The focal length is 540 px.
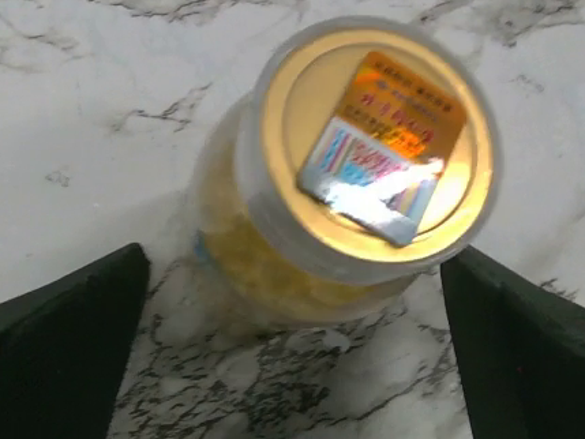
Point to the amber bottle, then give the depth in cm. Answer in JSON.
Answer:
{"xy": [341, 198], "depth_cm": 7.2}

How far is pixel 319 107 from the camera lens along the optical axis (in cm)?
7.4

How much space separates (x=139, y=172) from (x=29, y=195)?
0.100 ft

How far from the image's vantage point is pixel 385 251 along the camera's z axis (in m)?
0.073

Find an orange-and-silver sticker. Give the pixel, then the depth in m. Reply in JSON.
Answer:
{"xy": [375, 147], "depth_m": 0.074}

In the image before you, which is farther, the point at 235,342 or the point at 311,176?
the point at 235,342

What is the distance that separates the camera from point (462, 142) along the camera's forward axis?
7.9 cm

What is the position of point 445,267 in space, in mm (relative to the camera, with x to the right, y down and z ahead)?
(42, 13, 145)

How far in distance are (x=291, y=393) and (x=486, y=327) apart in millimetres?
69

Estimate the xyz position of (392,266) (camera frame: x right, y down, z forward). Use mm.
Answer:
(14, 6, 74)

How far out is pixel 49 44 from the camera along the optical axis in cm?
16.3

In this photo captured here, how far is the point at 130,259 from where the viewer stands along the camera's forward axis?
13.9cm

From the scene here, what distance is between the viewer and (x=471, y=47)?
0.202 m

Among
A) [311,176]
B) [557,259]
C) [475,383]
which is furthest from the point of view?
[557,259]

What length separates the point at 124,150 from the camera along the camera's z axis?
16.2cm

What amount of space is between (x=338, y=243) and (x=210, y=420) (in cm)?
10.0

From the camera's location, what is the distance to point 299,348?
0.531 feet
